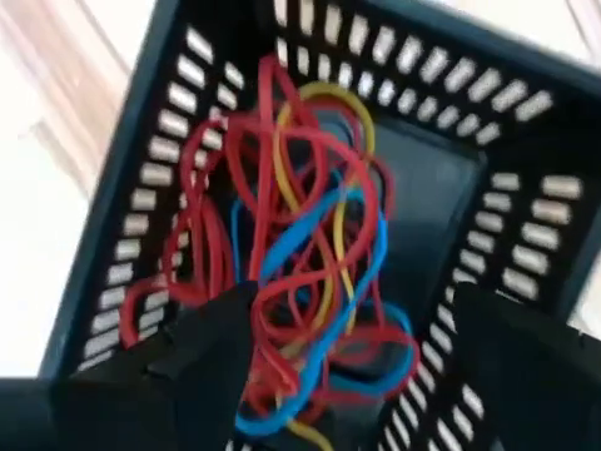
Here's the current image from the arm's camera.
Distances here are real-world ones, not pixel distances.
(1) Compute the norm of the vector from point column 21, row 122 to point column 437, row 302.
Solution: 16.1 cm
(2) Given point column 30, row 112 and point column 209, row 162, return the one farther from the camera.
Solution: point column 30, row 112
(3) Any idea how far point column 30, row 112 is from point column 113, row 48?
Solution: 3.8 cm
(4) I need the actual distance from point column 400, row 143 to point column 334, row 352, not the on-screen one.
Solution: 7.8 cm
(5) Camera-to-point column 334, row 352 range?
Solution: 14.6 cm
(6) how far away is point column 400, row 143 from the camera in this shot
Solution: 14.1 cm
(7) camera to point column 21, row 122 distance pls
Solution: 14.8 cm
